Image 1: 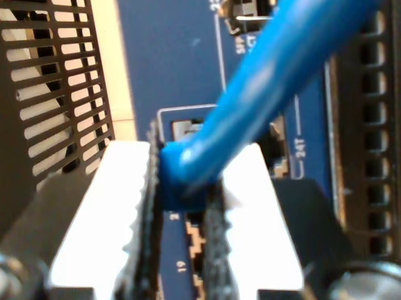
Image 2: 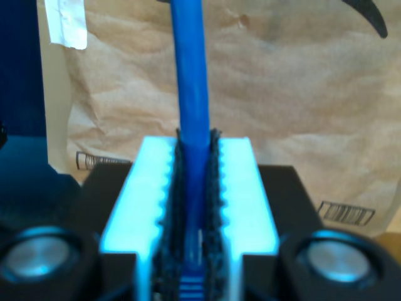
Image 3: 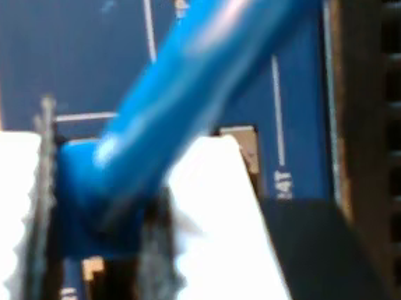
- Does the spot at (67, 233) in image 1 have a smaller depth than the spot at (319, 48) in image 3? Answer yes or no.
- Yes.
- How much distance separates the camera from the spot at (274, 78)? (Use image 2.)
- About 47.5 cm.
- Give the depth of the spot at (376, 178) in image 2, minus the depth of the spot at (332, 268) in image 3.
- 45.6 cm.
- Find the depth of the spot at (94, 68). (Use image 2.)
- About 48.2 cm.
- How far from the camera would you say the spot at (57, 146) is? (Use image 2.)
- About 54.6 cm.
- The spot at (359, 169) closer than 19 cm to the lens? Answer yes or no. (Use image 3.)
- Yes.
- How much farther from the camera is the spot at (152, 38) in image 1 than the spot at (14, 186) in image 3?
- 2.0 cm.
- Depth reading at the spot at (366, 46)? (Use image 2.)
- About 44.1 cm.
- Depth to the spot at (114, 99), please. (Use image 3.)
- About 12.0 cm.
